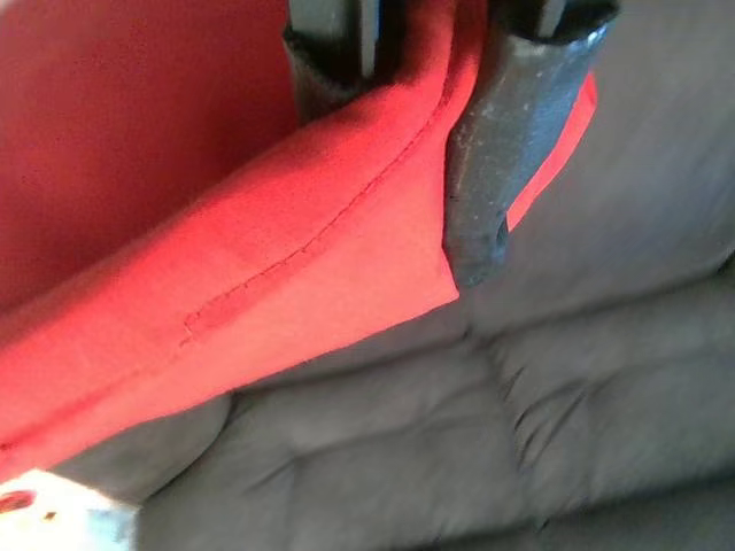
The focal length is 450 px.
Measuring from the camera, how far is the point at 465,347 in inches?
33.38

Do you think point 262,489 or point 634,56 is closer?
point 634,56

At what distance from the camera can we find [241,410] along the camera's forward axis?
2.753 ft

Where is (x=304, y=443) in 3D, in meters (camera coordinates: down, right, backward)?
(0.294, -0.119, -0.815)

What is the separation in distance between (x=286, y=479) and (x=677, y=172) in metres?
0.76

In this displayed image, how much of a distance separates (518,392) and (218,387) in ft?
2.67

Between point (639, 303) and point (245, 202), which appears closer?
point (245, 202)

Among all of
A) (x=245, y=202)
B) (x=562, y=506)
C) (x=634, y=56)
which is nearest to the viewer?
(x=245, y=202)

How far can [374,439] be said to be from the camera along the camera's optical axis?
805 mm

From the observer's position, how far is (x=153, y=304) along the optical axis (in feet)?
0.20

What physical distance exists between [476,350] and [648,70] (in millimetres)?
526

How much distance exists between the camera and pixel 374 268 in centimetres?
6.8

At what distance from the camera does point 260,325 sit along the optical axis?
0.07 meters

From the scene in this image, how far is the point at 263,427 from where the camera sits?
824 mm

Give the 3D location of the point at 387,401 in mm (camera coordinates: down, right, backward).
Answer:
(217, 30, -815)

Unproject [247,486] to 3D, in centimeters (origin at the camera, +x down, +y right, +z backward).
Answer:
(36.3, -21.7, -79.4)

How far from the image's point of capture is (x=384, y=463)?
789 mm

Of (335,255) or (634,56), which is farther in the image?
(634,56)

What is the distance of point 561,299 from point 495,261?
0.75m

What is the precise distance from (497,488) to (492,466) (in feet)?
0.12

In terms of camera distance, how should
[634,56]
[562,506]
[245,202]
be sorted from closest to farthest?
1. [245,202]
2. [634,56]
3. [562,506]

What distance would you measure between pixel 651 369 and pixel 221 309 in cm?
89.9

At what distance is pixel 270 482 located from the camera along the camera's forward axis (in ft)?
2.61
